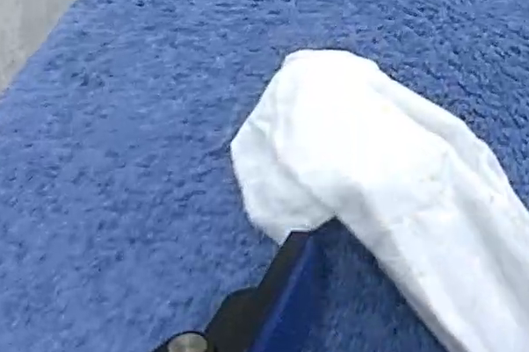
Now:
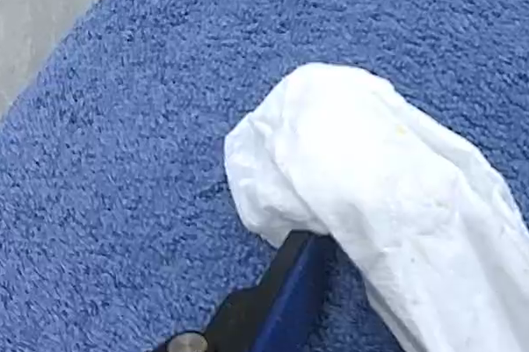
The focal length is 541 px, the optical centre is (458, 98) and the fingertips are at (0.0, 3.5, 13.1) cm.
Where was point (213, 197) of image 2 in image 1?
[222, 155]
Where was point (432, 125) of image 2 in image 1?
[425, 103]
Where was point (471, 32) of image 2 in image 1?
[467, 5]
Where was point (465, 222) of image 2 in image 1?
[457, 193]
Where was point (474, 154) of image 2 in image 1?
[462, 129]
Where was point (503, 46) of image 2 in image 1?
[497, 20]
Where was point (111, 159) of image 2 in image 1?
[123, 119]
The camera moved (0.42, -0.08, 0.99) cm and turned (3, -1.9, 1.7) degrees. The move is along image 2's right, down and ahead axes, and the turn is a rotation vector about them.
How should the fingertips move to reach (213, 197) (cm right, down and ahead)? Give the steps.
In image 1: (222, 155)
Lens distortion: too large to triangulate
Depth by eye ≈ 12.6 cm
Right of the camera ≈ -6.2 cm
Down from the camera ≈ 2.5 cm
From the fingertips = (right, down, depth) - fingertips = (-6.2, 2.5, 12.6) - (0.0, 3.5, 13.1) = (-6.2, -1.0, -0.5) cm
Would the fingertips close on that exact spot? no
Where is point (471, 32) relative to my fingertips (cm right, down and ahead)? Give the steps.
In image 1: (467, 5)
Lens distortion: small
With the camera's turn undone = (467, 5) rotated by (-3, 1.9, -1.7) degrees = (482, 33)
Parallax in x = 482 - 471 = 11 px
Pixels from centre = 482 - 458 = 24 px
Depth = (focal length * move right - pixels from centre * move ahead) / parallax = (541 * 0.42 - 24 * 0.99) / 11 = (227.22 - 23.76) / 11 = 203.46 / 11 = 18.5 cm
Right of the camera = (x - centre x) * depth / focal length = (471 - 458) * 18.5 / 541 = 0.4 cm
Down from the camera = (y - centre y) * depth / focal length = (32 - 98) * 18.5 / 541 = -2.3 cm
From the fingertips = (right, down, depth) - fingertips = (0.4, -2.3, 18.5) - (0.0, 3.5, 13.1) = (0.4, -5.8, 5.4) cm
Would the fingertips close on that exact spot? no
